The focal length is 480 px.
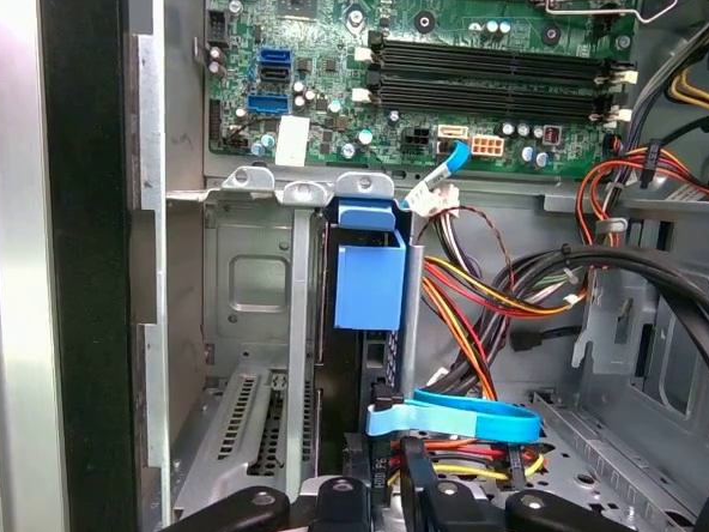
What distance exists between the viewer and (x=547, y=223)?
0.998 feet

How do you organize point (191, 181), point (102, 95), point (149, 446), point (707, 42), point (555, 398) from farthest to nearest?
point (555, 398) → point (707, 42) → point (191, 181) → point (149, 446) → point (102, 95)

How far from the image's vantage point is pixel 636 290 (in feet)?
0.849

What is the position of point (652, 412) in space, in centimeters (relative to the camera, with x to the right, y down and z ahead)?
(15.8, 7.8, 24.9)

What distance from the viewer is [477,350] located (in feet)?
0.802

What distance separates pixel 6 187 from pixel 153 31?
53mm

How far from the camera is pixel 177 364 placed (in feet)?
0.744

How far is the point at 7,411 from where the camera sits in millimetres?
124

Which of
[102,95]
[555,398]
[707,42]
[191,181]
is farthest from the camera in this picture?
[555,398]

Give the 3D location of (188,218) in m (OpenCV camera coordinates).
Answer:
(-0.090, -0.026, 0.257)

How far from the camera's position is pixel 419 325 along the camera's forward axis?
31.1cm

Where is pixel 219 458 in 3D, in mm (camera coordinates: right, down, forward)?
(-58, 82, 200)

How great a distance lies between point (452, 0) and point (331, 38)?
72mm

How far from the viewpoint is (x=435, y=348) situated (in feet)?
1.029

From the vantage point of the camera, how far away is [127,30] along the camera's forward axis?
11.7 cm

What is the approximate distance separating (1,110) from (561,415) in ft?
1.015

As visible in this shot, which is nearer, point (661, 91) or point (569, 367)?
point (661, 91)

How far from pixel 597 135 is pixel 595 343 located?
0.125 m

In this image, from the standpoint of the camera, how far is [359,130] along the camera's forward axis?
10.71 inches

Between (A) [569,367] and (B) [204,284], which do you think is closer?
(B) [204,284]

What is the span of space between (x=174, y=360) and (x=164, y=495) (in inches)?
3.53

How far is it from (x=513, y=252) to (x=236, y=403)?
0.193 metres

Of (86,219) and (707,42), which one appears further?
(707,42)
